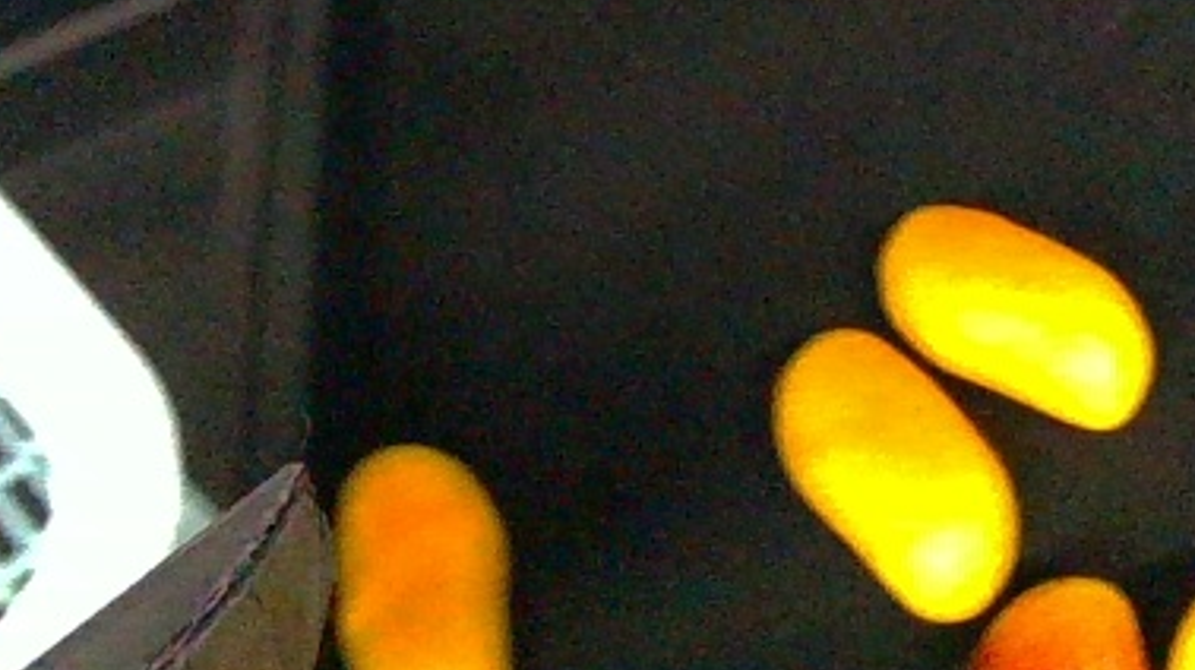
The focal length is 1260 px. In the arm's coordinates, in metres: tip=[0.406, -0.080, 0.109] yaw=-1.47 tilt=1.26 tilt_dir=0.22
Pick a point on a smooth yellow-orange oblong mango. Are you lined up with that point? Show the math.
Smooth yellow-orange oblong mango: pixel (896, 469)
Where the gripper would land if it went straight down: below the image
Offset right in the image ≈ -0.053 m
Offset up in the image ≈ 0.179 m
Image right, in the arm's axes = (cos(yaw), sin(yaw)) = (cos(-1.47), sin(-1.47)) = (0.101, -0.995)
Image up, in the arm's axes = (-sin(yaw), cos(yaw)) = (0.995, 0.101)
Move = offset right * image right + offset up * image up = -0.053 * (0.101, -0.995) + 0.179 * (0.995, 0.101) = (0.173, 0.071) m
Target = tip + move = (0.406, -0.080) + (0.173, 0.071) = (0.579, -0.009) m
Length of the move = sqrt(0.173^2 + 0.071^2) = 0.187 m
Lined up (within 0.02 m)? 0.187 >= 0.02, so no
